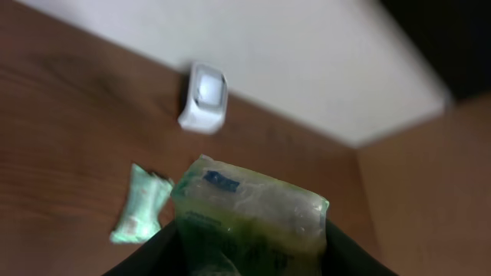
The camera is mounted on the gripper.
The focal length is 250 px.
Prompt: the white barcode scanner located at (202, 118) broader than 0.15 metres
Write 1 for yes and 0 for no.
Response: 0

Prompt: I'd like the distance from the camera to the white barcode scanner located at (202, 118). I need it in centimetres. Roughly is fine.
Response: 53 centimetres.

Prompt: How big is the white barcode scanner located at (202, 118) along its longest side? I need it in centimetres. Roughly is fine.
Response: 15 centimetres.

